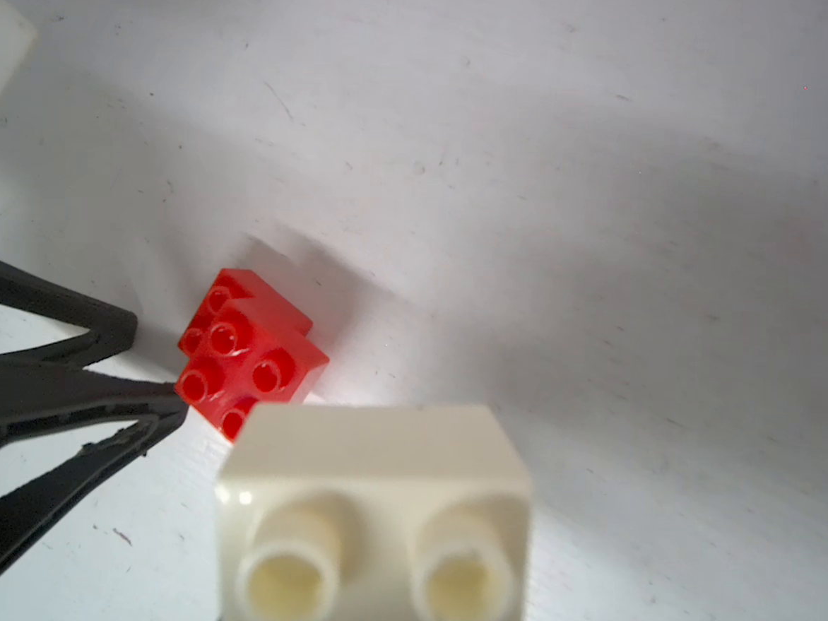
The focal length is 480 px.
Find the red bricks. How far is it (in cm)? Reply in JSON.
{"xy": [248, 357], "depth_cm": 14.6}
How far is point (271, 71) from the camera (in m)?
0.167
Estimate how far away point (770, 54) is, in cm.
13.5
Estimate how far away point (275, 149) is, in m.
0.168
